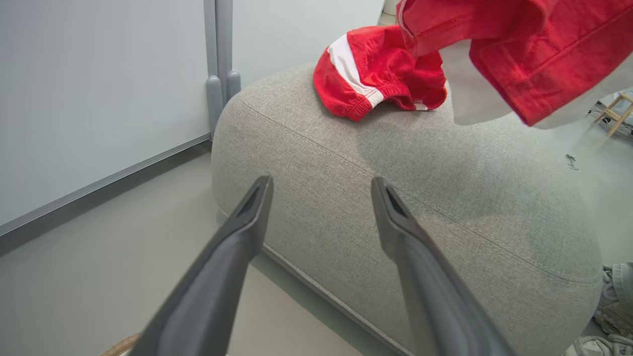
How far back from the lens is the spot at pixel (x=544, y=20)?
Answer:
It's about 15.2 cm away.
the spot at pixel (x=269, y=159) further from lens than the spot at pixel (x=281, y=282)
Yes or no?
Answer:
No
Which object, the spot at pixel (x=149, y=273) or the spot at pixel (x=491, y=162), has more distance to the camera?
Answer:
The spot at pixel (x=149, y=273) is deeper.
Which is closest to the camera between the spot at pixel (x=350, y=111) and the spot at pixel (x=345, y=337)?
Answer:
It looks like the spot at pixel (x=350, y=111) is nearer.
